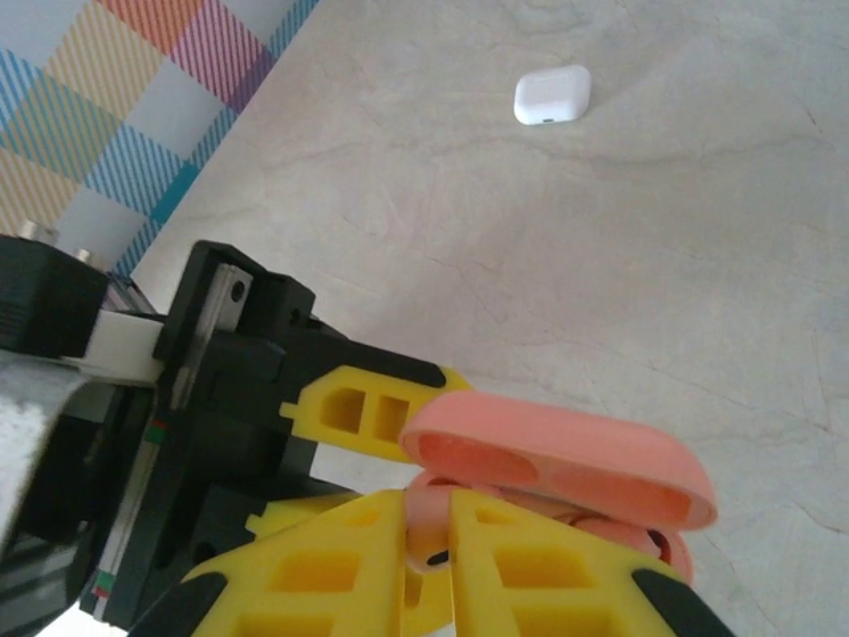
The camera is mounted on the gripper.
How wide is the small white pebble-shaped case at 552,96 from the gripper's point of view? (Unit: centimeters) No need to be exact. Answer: 6 centimeters
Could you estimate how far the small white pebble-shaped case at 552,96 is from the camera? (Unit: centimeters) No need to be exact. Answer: 41 centimeters
